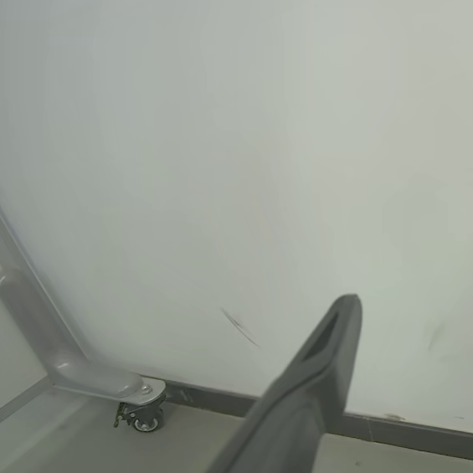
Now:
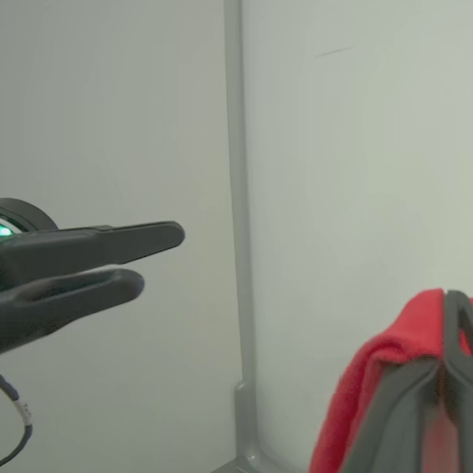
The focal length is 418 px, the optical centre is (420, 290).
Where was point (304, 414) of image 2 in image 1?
[103, 289]
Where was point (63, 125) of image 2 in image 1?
out of view
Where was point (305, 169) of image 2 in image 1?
out of view
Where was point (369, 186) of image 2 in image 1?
out of view
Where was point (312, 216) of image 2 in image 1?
out of view
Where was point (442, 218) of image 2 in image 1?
out of view
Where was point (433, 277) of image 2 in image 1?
out of view
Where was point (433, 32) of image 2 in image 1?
out of view
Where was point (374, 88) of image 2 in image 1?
out of view
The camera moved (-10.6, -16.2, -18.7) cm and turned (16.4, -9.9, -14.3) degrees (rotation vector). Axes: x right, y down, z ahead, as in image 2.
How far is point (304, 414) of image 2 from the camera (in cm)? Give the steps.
Same point in image 1: (103, 289)
Lens distortion: too large to triangulate
Depth: about 77.4 cm
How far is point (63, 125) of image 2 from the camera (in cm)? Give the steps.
Same point in image 1: out of view, so can't triangulate
Depth: about 51.3 cm
